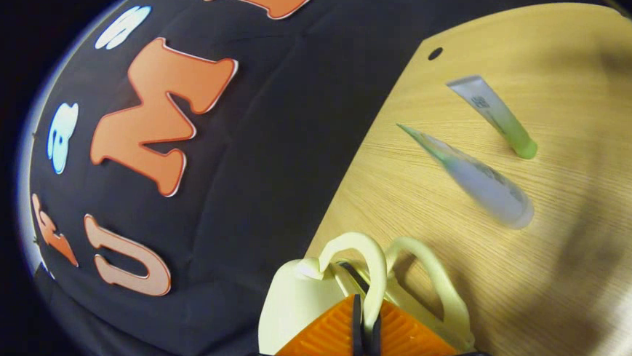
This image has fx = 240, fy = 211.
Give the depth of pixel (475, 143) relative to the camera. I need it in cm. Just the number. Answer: 24.2
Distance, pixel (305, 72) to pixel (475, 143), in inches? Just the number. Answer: 17.7
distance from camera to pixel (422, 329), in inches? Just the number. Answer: 3.2
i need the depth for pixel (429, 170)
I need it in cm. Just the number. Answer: 31.4
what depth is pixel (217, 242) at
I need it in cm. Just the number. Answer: 57.5
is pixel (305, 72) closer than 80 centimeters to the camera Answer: yes
